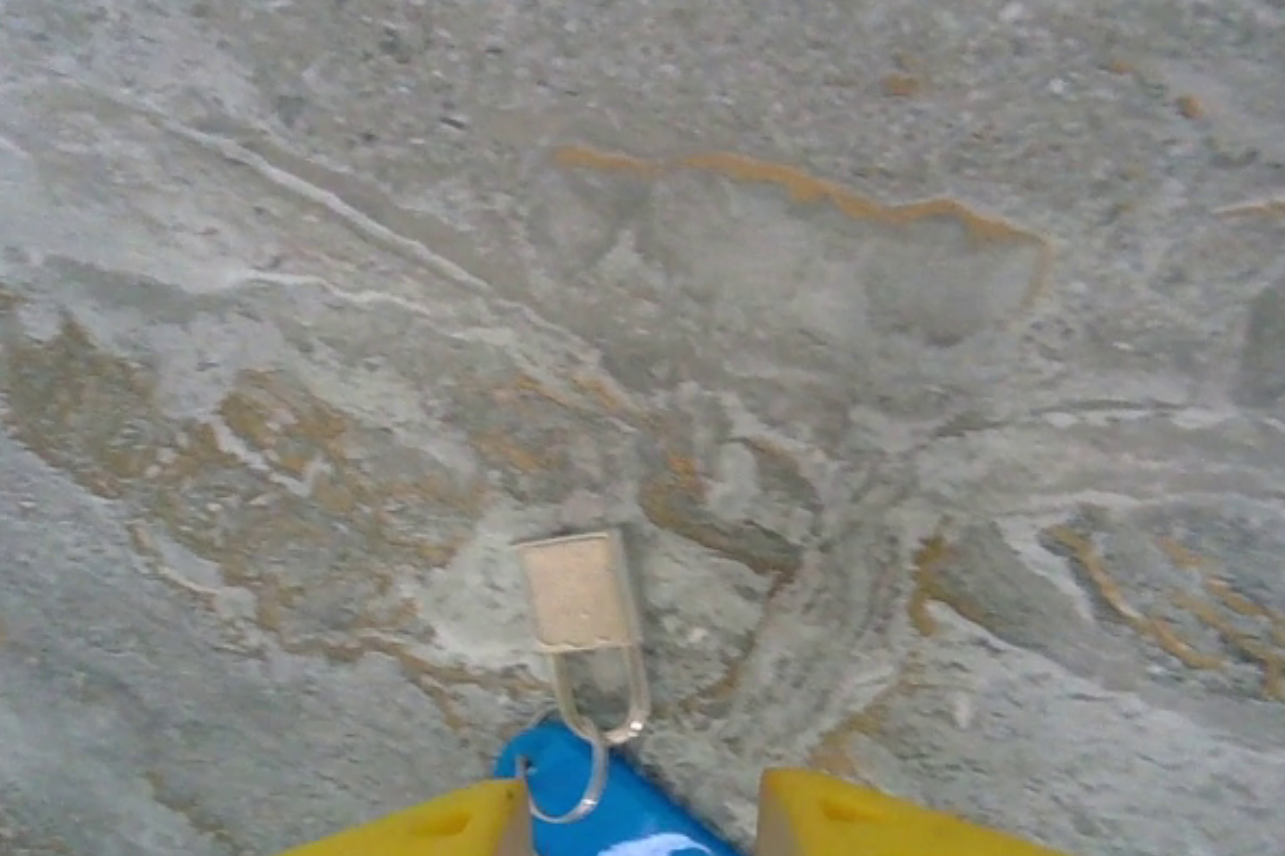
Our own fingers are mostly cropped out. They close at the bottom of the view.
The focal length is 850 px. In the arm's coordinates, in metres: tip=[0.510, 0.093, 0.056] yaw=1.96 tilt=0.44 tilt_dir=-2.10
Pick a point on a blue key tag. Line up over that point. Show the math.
Blue key tag: pixel (638, 852)
Spot straight below the gripper: (709, 707)
Offset right in the image ≈ -0.010 m
Offset up in the image ≈ -0.023 m
Image right, in the arm's axes = (cos(yaw), sin(yaw)) = (cos(1.96), sin(1.96)) = (-0.379, 0.925)
Image up, in the arm's axes = (-sin(yaw), cos(yaw)) = (-0.925, -0.379)
Move = offset right · image right + offset up · image up = -0.010 · (-0.379, 0.925) + (-0.023) · (-0.925, -0.379) = (0.025, -0.001) m
Target = tip + move = (0.510, 0.093) + (0.025, -0.001) = (0.535, 0.092) m
Distance to move = √(0.025² + (-0.001)²) = 0.025 m
Lined up before moving (within 0.02 m)? 0.025 ≥ 0.02, so no
